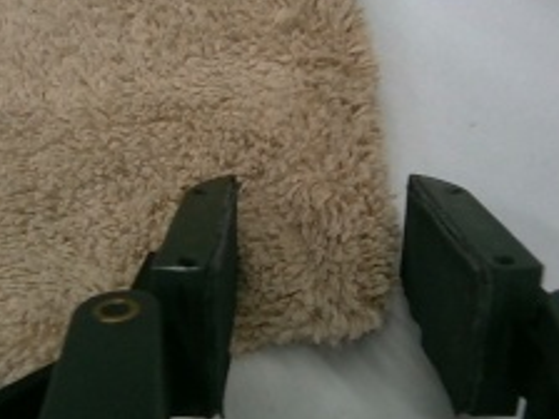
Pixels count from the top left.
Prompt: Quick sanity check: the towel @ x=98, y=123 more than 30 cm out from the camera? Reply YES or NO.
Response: NO.

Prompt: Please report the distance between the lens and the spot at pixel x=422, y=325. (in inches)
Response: 3.5

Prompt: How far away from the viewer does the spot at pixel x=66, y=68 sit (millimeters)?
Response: 134

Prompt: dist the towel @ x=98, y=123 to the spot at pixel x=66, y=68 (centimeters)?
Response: 2.3

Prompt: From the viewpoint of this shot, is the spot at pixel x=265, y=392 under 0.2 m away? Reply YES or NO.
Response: YES.

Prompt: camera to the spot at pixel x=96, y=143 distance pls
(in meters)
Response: 0.120

